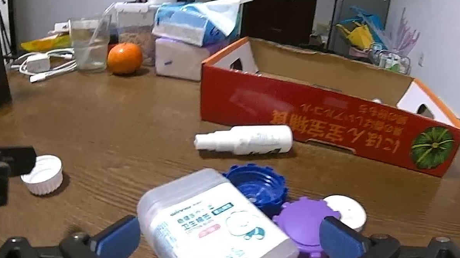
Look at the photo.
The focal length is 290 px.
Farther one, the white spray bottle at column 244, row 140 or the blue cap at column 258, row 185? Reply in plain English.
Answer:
Comparing the blue cap at column 258, row 185 and the white spray bottle at column 244, row 140, the more distant object is the white spray bottle.
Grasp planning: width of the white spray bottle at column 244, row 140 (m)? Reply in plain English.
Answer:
The white spray bottle at column 244, row 140 is approximately 0.030 m in width.
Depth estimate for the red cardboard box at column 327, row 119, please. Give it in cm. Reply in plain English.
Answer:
The camera sees the red cardboard box at column 327, row 119 at a depth of 30.8 cm.
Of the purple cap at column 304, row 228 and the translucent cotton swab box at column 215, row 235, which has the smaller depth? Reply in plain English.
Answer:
Of the two, the purple cap at column 304, row 228 and the translucent cotton swab box at column 215, row 235, the one nearest the camera is the translucent cotton swab box.
